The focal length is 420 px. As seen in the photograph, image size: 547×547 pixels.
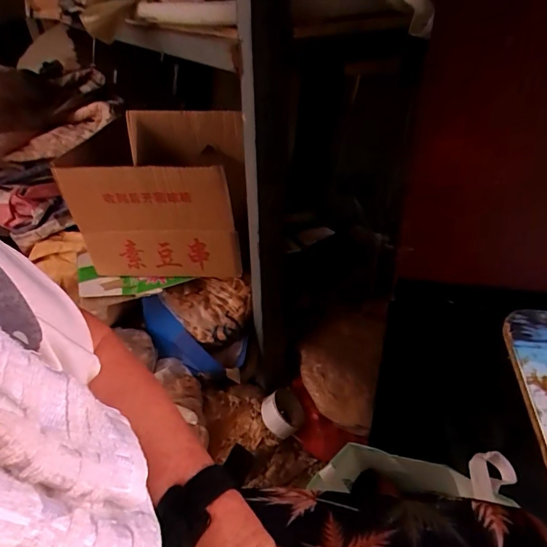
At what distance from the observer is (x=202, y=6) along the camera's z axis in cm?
57.2

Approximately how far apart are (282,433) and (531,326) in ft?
1.592

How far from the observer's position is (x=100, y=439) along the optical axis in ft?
0.713

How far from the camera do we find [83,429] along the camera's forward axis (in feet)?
0.705

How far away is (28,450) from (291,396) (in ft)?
2.285

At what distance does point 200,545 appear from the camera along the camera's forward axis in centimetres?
26.5

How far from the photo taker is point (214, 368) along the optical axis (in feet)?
2.498

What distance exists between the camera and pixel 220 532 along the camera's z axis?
0.264 meters

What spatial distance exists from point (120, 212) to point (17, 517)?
1.983ft

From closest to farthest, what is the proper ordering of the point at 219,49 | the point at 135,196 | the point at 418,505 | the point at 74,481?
the point at 74,481
the point at 418,505
the point at 219,49
the point at 135,196

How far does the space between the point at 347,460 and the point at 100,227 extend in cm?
56.3

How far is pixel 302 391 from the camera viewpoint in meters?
0.882

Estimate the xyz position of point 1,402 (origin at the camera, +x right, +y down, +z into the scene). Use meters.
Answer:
(-0.108, 0.051, 0.166)

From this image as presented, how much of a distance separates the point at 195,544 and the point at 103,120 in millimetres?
1092

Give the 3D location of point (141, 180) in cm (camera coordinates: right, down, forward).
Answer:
(-20.8, -14.7, 65.8)

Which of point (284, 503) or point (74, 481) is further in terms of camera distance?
point (284, 503)

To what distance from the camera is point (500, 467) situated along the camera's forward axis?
617mm

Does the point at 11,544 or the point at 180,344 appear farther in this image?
the point at 180,344

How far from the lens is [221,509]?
0.273m

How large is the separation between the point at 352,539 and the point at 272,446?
47.7 centimetres

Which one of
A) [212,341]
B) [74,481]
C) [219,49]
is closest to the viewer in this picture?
[74,481]

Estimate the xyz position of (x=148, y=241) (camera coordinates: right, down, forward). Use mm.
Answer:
(-222, -56, 740)

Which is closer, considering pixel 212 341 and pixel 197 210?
pixel 197 210
